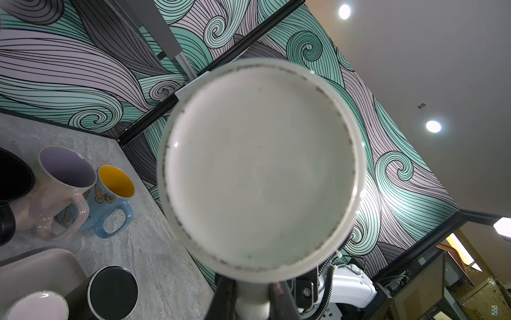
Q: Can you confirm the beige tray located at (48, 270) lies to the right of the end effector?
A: Nope
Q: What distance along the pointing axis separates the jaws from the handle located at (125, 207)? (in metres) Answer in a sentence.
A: The remaining forward travel before the fingers are even with the handle located at (125, 207) is 0.244 metres.
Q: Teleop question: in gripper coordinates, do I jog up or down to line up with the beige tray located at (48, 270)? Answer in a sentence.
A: In the gripper frame, pointing straight at the beige tray located at (48, 270) requires the gripper to move down.
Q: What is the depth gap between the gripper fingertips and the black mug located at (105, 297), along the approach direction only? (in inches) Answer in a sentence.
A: Along where the gripper points, the separation between its tips and the black mug located at (105, 297) is 3.5 inches.
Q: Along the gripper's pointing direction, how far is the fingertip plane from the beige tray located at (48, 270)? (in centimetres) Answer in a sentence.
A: To be level with the beige tray located at (48, 270), the gripper must still advance 13.3 centimetres.
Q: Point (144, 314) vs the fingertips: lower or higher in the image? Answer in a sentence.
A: In the image, point (144, 314) appears lower than the fingertips.
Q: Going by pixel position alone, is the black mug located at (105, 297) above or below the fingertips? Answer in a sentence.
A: In the photo, the black mug located at (105, 297) is below the fingertips.
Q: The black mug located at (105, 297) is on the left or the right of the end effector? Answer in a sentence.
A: Measured against the claw, the black mug located at (105, 297) lies left.
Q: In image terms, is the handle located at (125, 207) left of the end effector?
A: Yep
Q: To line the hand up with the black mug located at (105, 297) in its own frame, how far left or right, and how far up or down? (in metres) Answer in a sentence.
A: The in-plane displacement from the gripper axis to the black mug located at (105, 297) amounts to 0.204 metres left and 0.180 metres down.
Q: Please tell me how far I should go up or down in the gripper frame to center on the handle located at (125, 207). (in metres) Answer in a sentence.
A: In gripper coordinates, the vertical correction needed to align with the handle located at (125, 207) is 0.157 metres down.
